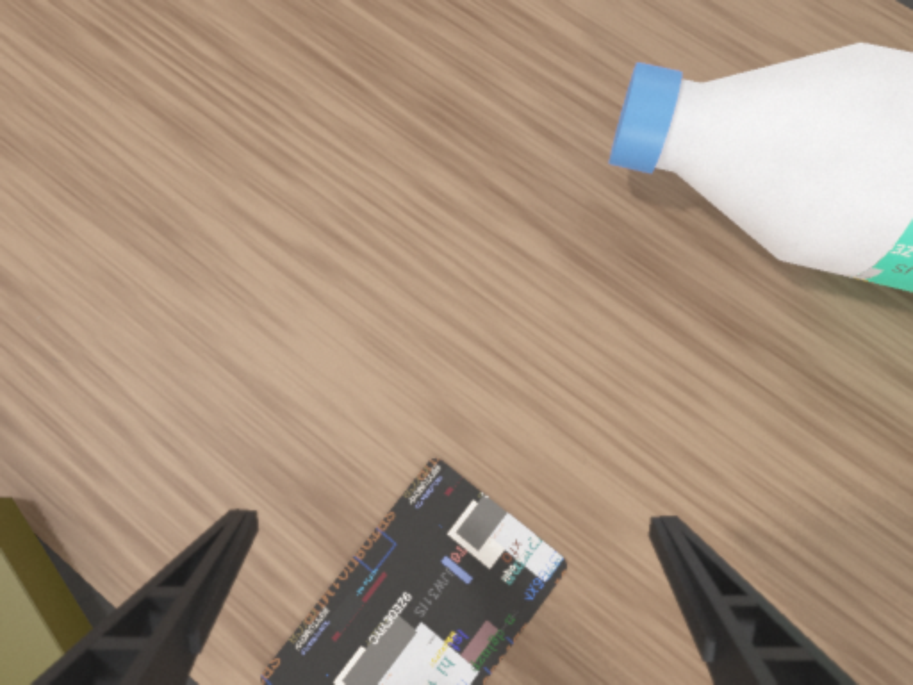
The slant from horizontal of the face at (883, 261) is 79 degrees.
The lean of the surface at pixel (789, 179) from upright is 37 degrees.
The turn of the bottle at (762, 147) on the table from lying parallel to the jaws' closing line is 15 degrees.
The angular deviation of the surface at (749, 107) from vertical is 64 degrees.
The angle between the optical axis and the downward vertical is 13 degrees.
